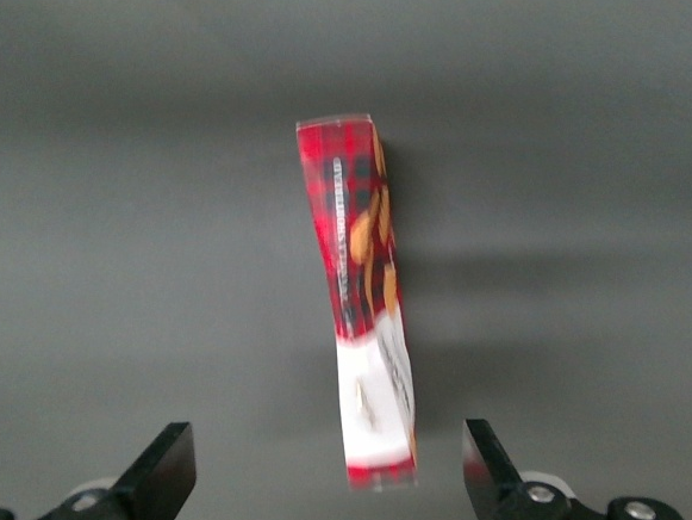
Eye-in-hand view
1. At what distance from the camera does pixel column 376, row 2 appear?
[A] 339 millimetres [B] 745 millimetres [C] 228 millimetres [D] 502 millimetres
A
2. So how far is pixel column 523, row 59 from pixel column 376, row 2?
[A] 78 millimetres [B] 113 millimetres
B
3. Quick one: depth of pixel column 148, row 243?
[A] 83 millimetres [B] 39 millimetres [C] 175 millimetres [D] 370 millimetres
D
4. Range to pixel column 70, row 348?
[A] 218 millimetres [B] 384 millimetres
B
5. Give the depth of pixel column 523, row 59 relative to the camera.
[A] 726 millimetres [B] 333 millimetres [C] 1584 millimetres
B
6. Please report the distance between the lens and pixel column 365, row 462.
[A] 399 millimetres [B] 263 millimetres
B
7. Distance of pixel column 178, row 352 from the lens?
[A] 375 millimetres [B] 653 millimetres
A
